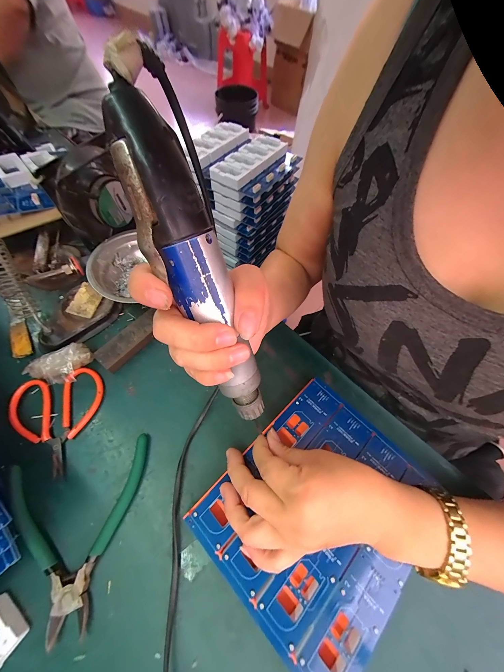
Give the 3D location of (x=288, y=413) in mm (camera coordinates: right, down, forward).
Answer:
(39, 84, 253)

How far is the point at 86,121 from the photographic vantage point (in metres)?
0.802

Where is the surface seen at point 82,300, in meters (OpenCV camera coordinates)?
(-0.228, -0.046, 0.314)

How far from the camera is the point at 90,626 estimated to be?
0.180m

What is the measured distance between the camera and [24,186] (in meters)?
0.370

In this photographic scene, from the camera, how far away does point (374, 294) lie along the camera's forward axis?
0.187m

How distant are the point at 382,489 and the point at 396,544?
3.8 cm

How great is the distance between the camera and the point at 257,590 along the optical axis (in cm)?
18.3

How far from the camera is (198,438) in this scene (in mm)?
253

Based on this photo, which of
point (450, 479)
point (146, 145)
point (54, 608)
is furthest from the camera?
point (450, 479)

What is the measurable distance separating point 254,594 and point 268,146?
614mm

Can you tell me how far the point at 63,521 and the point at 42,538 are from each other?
0.052ft

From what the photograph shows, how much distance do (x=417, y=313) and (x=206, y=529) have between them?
24.3 centimetres

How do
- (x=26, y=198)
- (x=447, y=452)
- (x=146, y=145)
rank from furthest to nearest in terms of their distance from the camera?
(x=26, y=198), (x=447, y=452), (x=146, y=145)

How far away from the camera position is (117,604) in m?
0.189

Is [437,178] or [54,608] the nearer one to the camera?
[437,178]

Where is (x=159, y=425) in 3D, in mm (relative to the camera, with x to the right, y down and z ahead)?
(-104, 101, 260)

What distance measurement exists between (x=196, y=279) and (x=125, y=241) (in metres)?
0.279

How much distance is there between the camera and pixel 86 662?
17.2 centimetres

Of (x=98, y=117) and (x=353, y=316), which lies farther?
(x=98, y=117)

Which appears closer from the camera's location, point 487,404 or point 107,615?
point 487,404

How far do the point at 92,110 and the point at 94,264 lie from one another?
0.920 meters

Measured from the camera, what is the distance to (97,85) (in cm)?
84.5
